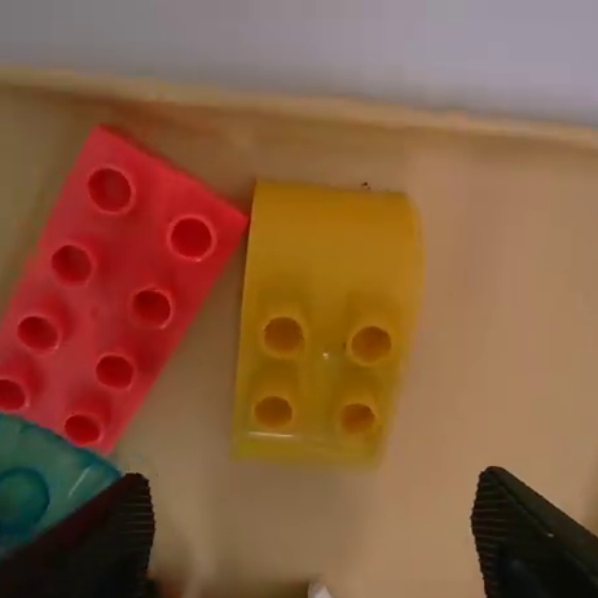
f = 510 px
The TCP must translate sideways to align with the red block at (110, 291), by 4.0 cm left.
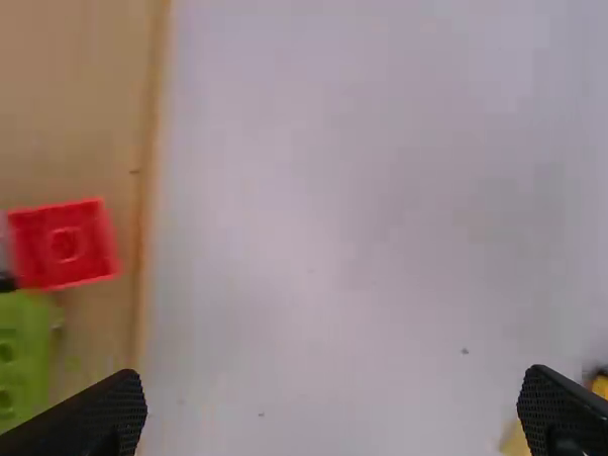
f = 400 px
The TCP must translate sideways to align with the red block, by 10.3 cm left.
